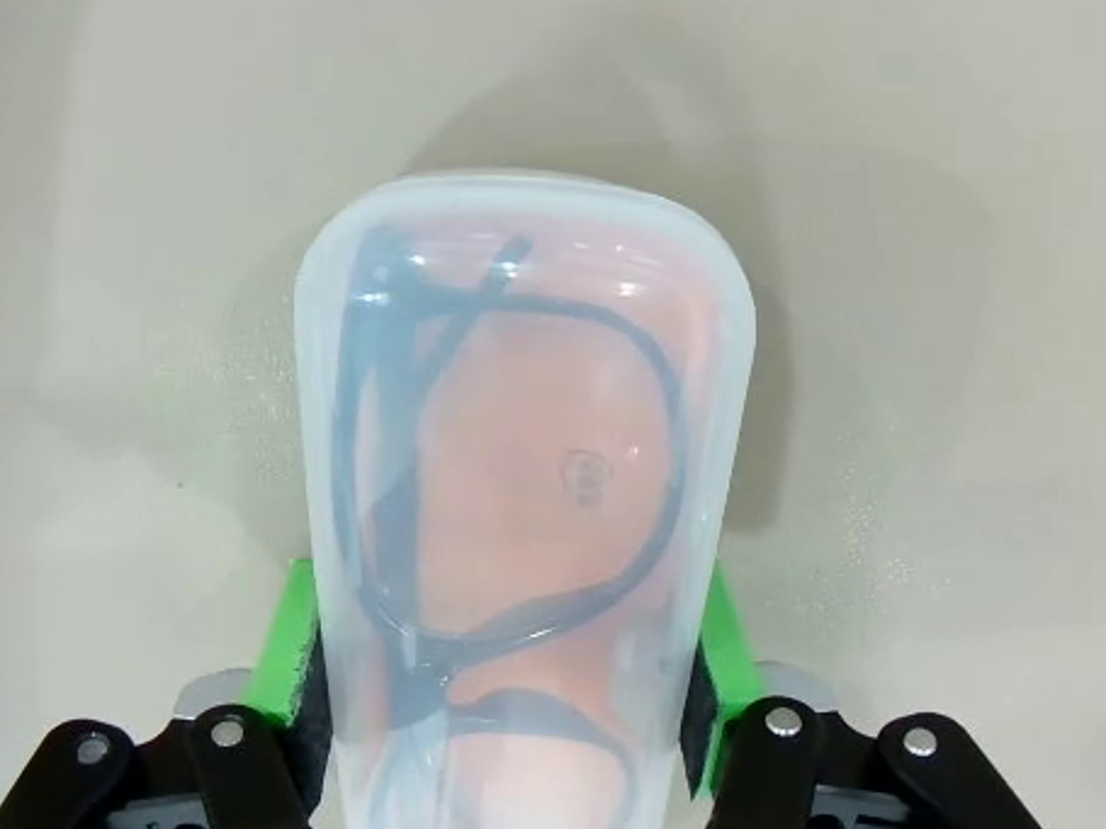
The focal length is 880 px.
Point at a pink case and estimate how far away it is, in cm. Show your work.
Position in the image: (521, 487)
Edges: (314, 545), (715, 545)
Size in pixels = 715 - 314 = 401 px
Actual size ≈ 5.9 cm
Distance from the camera = focal length · actual size / size in pixels = 880 · 5.9 / 401 = 12.9 cm
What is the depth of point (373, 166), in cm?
12.9
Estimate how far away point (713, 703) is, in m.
0.11
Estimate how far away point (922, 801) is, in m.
0.09
